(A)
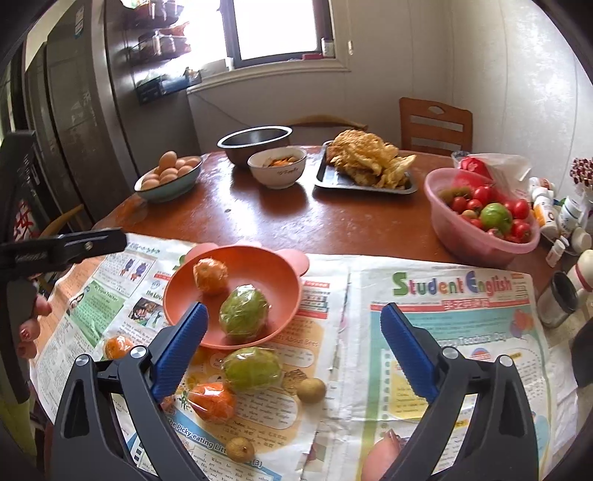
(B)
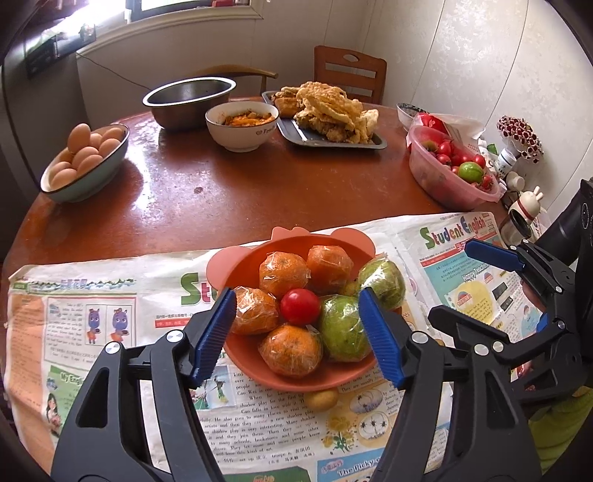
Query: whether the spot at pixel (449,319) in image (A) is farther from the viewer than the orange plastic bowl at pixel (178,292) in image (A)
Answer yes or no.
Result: No
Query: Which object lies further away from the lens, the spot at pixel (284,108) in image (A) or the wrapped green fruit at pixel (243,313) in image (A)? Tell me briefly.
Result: The more distant is the spot at pixel (284,108) in image (A).
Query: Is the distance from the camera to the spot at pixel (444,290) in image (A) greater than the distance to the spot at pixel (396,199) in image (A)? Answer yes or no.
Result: No
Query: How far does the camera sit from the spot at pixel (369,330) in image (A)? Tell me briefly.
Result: 8.1 inches.
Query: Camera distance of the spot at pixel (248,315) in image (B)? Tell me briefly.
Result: About 5.9 inches from the camera.
